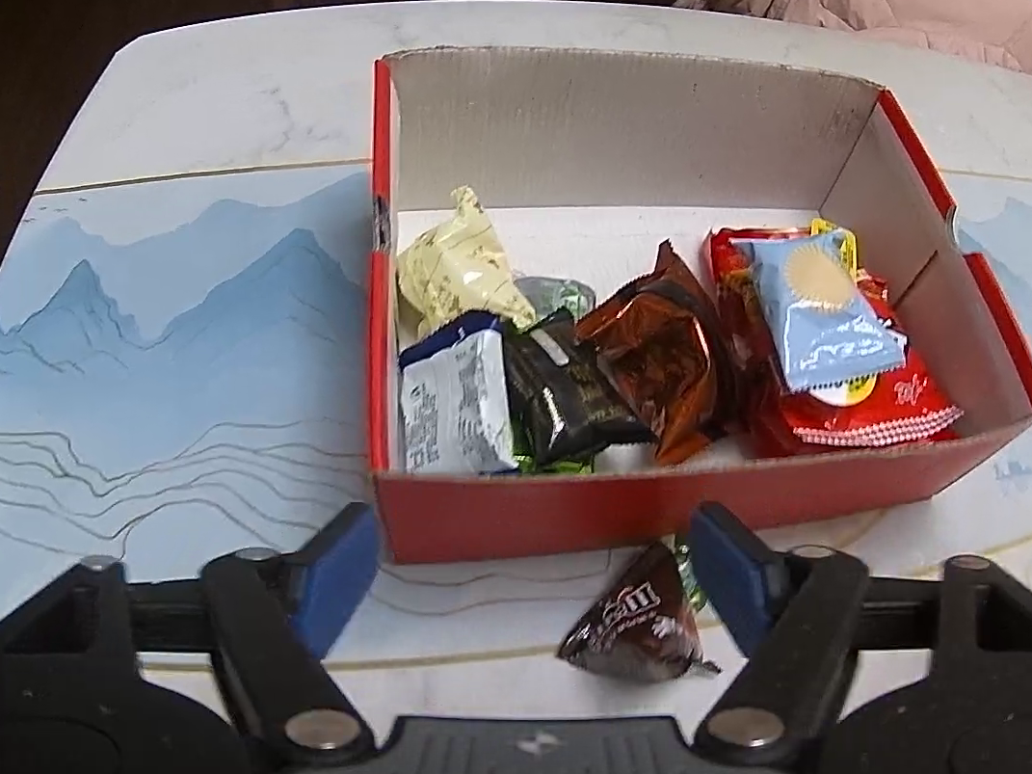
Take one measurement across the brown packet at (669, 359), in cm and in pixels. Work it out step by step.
Real size ≈ 8.1 cm
Edge pixels: (623, 286), (718, 436)
Size in pixels = √((718 - 623)² + (436 - 286)²) = 178 px
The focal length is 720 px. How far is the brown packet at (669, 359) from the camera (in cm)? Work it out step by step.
Distance from the camera = focal length × real size / size in pixels = 720 × 8.1 / 178 = 32.8 cm
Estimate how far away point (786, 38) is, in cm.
56.5
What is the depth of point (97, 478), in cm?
29.8
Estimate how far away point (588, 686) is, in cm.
27.9
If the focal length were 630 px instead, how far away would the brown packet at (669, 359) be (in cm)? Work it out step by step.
Distance from the camera = focal length × real size / size in pixels = 630 × 8.1 / 178 = 28.7 cm
